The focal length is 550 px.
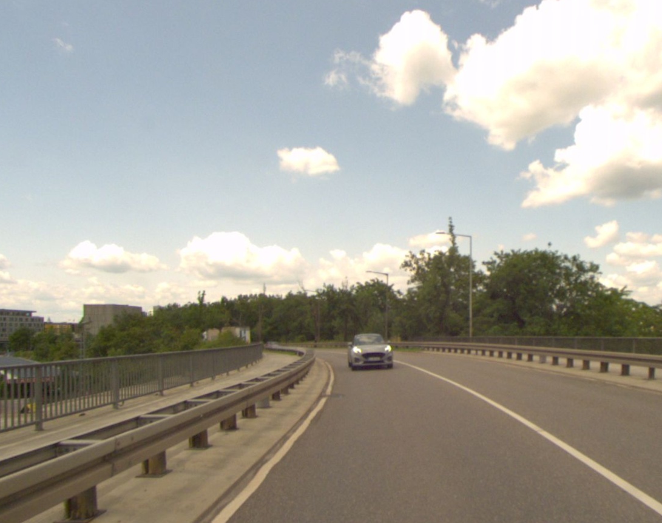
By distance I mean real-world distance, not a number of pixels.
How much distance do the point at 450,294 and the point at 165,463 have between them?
147 feet

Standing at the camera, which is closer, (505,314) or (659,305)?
(505,314)

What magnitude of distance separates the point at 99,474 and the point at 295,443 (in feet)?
14.7

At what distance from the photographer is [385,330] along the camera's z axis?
2897 inches

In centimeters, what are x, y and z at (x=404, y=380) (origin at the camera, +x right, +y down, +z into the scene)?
(260, 404, 1854)

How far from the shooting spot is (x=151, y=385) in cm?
1270

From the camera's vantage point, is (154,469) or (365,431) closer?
(154,469)

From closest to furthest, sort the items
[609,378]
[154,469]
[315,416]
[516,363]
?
[154,469]
[315,416]
[609,378]
[516,363]

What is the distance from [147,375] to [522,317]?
32.6m

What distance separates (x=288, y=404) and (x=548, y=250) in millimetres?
34927

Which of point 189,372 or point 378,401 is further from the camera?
point 189,372

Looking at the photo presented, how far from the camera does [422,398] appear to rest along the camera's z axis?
43.7 feet

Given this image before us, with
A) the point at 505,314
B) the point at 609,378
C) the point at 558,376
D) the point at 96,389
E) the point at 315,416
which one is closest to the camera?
the point at 96,389

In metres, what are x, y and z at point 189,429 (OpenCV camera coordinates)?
(-1.44, 1.75, 5.86)

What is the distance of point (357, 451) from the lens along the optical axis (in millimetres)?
7586

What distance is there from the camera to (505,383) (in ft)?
51.1

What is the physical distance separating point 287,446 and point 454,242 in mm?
41681

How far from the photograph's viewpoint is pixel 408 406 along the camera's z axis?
1195 cm

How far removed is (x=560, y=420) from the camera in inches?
352

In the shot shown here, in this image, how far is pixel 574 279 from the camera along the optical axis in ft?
137

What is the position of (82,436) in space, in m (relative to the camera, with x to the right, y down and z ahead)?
(-3.72, 2.69, 8.81)

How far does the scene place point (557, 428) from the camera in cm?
823

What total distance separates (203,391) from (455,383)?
7309 millimetres
